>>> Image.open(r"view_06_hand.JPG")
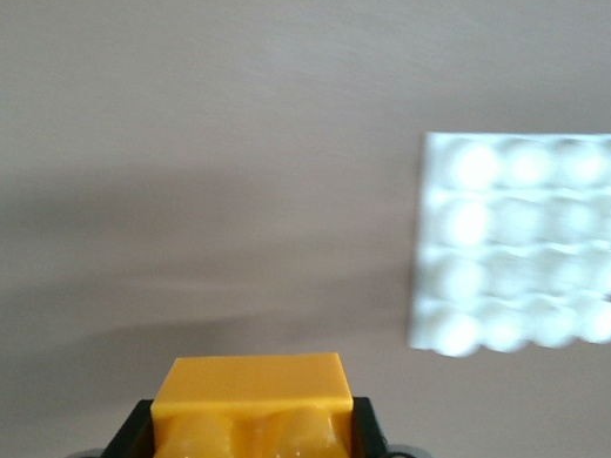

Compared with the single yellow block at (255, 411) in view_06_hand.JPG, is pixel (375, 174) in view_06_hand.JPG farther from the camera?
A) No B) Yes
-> B)
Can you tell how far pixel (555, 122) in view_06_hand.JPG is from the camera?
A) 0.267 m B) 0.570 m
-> A)
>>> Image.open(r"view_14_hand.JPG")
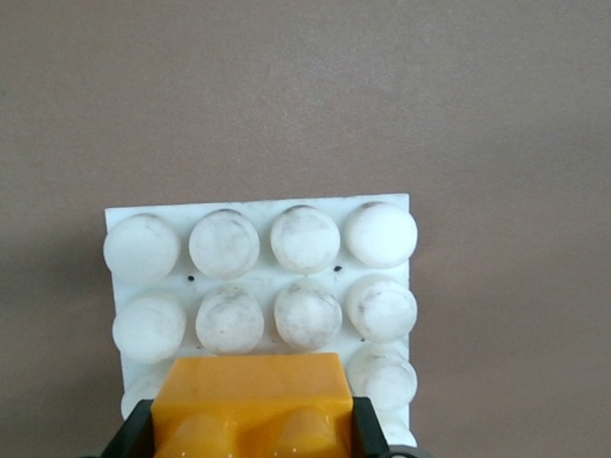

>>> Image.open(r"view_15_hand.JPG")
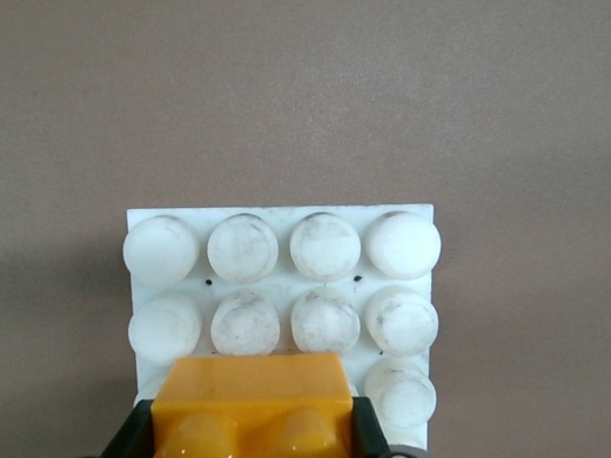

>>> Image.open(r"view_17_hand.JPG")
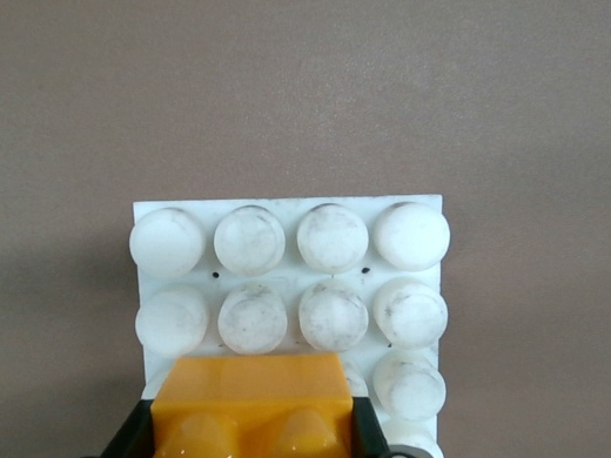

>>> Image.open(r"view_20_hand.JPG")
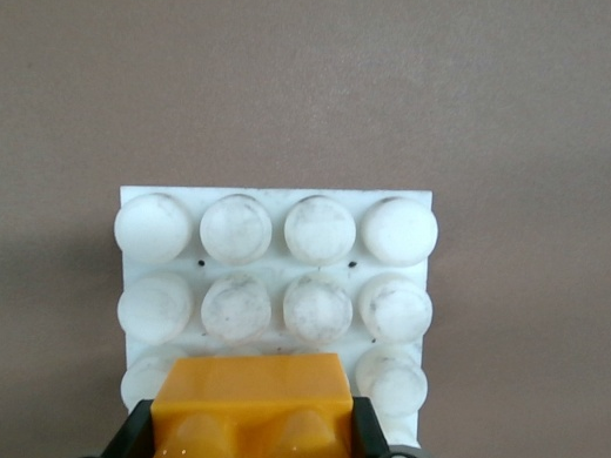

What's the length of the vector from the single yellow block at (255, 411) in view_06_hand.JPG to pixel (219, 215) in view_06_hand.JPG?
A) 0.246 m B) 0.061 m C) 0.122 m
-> C)
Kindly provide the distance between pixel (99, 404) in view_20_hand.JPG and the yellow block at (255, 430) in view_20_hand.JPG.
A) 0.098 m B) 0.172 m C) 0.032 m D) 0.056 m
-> A)
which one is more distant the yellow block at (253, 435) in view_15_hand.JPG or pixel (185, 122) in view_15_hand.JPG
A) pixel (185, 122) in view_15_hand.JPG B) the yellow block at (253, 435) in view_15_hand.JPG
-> A)
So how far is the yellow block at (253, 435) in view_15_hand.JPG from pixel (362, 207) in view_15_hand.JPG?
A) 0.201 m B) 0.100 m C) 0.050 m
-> B)
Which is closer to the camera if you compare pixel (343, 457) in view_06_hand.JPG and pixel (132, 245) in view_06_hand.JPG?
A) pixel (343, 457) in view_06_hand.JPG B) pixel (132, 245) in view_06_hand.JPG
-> A)
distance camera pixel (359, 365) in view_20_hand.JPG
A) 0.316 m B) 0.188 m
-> B)
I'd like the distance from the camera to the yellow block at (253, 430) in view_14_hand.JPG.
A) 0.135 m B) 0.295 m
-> A)
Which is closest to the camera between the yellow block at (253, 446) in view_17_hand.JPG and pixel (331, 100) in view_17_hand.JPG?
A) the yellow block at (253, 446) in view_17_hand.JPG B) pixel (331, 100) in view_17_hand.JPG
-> A)
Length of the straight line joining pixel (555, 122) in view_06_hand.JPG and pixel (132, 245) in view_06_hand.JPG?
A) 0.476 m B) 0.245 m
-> B)
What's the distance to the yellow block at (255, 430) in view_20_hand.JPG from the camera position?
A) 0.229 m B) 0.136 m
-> B)
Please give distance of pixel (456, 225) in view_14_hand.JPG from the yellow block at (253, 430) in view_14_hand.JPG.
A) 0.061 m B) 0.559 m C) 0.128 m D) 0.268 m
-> C)
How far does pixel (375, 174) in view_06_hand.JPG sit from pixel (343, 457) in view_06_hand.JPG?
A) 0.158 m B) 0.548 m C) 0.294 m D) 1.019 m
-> A)
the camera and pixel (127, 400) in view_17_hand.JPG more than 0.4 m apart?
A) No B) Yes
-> A)
